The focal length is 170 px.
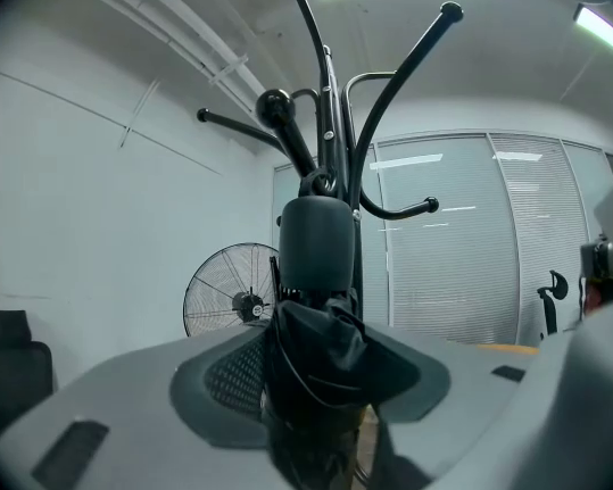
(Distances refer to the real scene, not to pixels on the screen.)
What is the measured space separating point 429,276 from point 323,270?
1.356 m

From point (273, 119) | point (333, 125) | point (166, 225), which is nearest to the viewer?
point (273, 119)

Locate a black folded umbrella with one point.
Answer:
(325,347)

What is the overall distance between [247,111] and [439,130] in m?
1.798

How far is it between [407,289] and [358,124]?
1.611 meters

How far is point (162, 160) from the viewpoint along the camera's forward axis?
974mm

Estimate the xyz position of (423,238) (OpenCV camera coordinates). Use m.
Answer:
(0.886, -0.051, 1.141)

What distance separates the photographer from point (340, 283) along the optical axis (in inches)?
4.23

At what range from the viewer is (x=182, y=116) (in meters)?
1.081

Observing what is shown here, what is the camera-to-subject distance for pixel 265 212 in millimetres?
1772

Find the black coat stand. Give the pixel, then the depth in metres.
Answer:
(339, 125), 0.188 metres

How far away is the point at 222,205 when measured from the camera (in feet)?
4.900

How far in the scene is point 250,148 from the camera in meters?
1.902

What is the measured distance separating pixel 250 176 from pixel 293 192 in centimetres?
63.0

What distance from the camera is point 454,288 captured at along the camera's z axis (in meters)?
1.005

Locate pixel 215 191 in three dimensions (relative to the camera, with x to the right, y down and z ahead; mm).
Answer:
(-831, -486, 1427)

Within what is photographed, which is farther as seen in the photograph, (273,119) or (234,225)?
(234,225)

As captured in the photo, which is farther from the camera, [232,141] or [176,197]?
[232,141]

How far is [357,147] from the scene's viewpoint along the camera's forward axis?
16.5 cm
